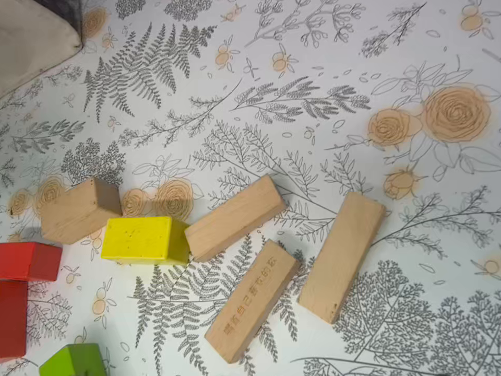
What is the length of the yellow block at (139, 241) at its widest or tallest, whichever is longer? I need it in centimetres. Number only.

6.6

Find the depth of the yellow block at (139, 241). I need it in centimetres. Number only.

25.9

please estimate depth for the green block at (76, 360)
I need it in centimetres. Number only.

25.4

